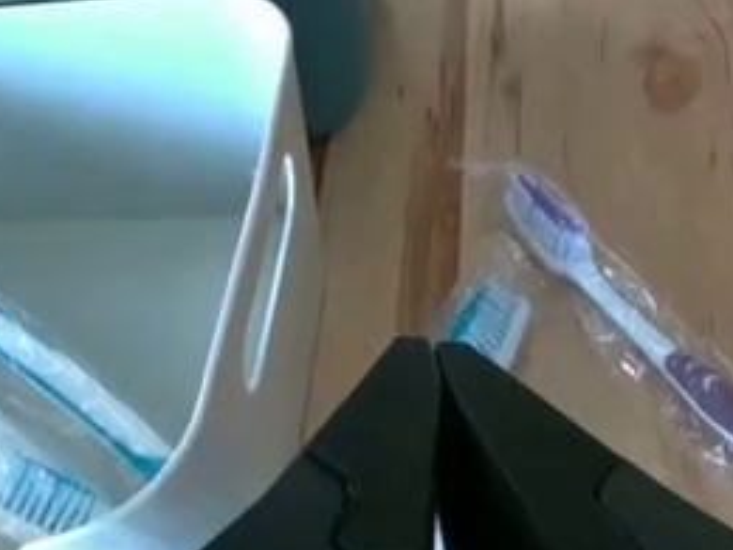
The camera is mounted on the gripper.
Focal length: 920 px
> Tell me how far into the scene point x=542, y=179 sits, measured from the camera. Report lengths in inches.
10.8
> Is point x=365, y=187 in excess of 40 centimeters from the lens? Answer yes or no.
no
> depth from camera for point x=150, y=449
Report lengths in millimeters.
215
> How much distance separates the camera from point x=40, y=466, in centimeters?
20.7
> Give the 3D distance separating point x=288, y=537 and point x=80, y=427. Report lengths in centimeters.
16.9
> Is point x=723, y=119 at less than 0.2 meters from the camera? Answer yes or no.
no
